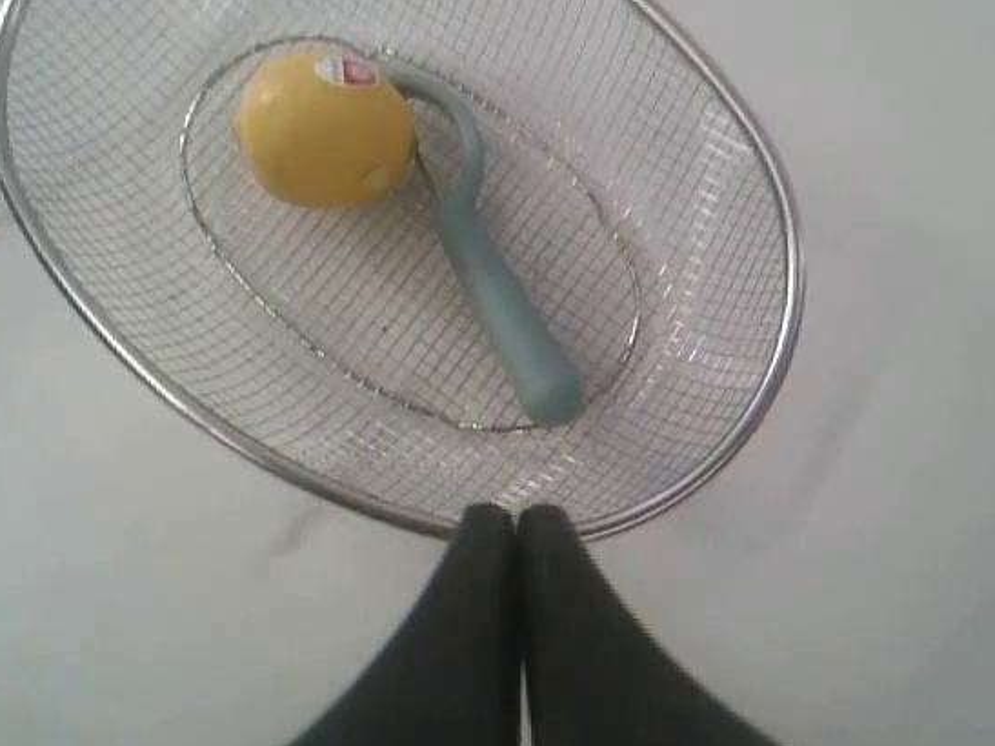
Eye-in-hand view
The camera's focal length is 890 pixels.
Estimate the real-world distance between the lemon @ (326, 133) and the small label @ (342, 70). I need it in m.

Just about 0.023 m.

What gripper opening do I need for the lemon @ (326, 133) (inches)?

2.5 in wide.

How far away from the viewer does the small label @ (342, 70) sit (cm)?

Maybe 30.9 cm.

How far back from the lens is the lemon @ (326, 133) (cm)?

Estimated at 30.8 cm.

